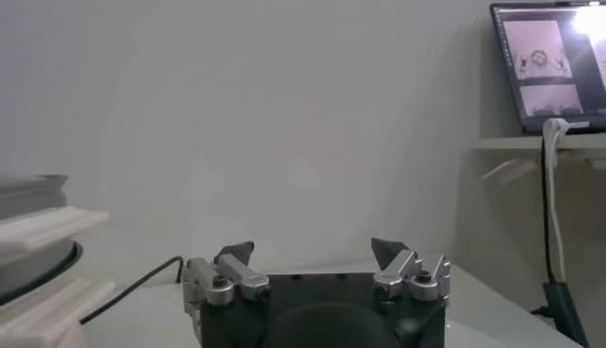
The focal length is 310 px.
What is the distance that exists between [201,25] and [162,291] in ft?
1.534

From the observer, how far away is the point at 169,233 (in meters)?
0.567

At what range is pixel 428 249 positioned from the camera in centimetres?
64.4

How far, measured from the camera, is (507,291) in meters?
0.666

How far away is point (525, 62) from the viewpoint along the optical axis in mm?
585

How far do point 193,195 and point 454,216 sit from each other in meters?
0.521

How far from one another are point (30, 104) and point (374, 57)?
0.601m

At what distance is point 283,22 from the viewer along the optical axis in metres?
0.562

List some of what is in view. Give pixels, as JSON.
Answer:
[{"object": "steamer", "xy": [28, 236]}, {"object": "black cord", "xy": [141, 281]}]

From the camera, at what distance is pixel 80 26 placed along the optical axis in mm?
509

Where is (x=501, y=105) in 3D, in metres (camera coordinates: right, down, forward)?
(0.405, -0.153, 0.638)

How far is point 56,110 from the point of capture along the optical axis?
51.8 centimetres

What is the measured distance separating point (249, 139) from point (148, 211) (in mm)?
223

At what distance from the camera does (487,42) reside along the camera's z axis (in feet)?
2.044

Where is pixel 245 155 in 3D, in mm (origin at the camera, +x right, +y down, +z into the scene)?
(-109, -44, 575)

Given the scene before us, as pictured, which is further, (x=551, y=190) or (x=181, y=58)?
(x=181, y=58)

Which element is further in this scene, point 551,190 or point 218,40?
point 218,40
